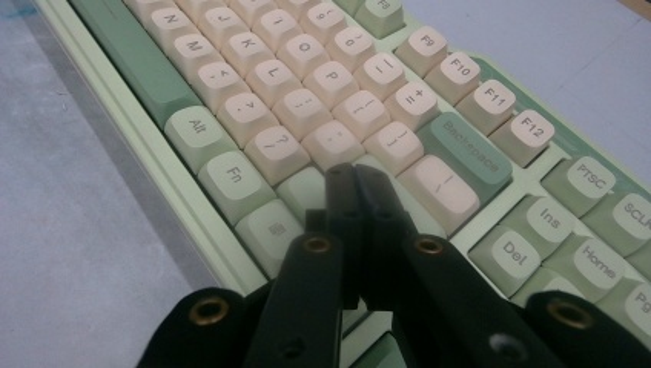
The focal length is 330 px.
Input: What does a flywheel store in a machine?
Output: Rotational energy
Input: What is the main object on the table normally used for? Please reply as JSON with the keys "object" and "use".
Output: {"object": "keyboard", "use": "typing text and commands into a computer"}
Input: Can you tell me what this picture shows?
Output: A black gripper with its fingers together reaches over a computer keyboard with cream and green keys on a pale surface.
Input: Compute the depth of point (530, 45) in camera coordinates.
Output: 22.8 centimeters
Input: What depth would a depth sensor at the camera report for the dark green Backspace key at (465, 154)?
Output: 12.3 centimeters
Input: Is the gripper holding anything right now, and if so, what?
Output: The black gripper's fingers are closed together over the keyboard, with nothing visible held between them.
